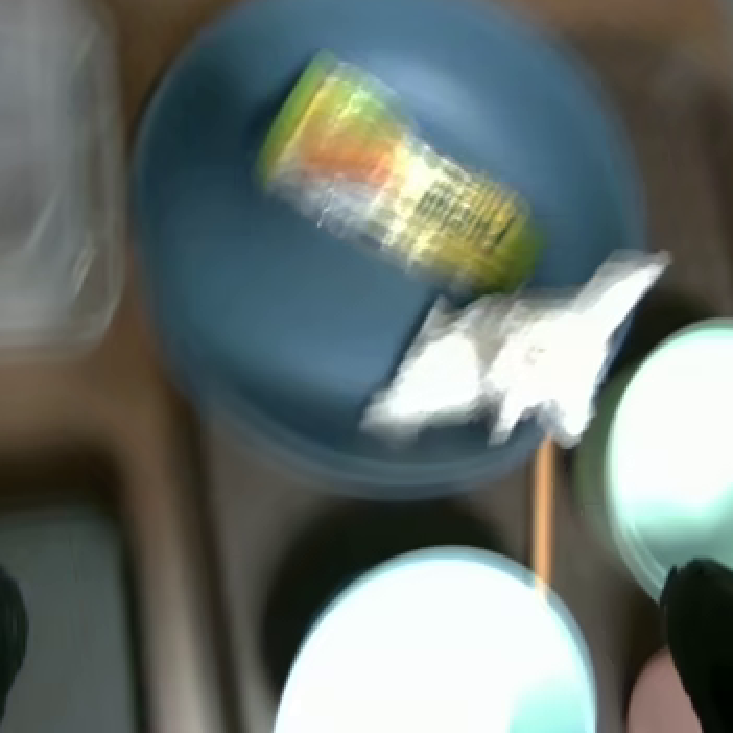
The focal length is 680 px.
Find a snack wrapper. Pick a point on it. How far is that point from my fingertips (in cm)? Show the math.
Where the fingertips would meet: pixel (333, 598), depth ≈ 9.5 cm
Snack wrapper: pixel (356, 170), depth ≈ 28.7 cm
Forward = object depth - fingertip depth = 28.7 - 9.5 = 19.2 cm
Right of the fingertips ≈ 0.8 cm
Down from the fingertips ≈ -11.3 cm
Straight-line distance = √(forward² + right² + down²) = √(19.2² + 0.8² + (-11.3)²) = 22.3 cm
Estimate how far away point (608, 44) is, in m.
0.34
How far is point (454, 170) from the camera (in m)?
0.30
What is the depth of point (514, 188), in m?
0.31
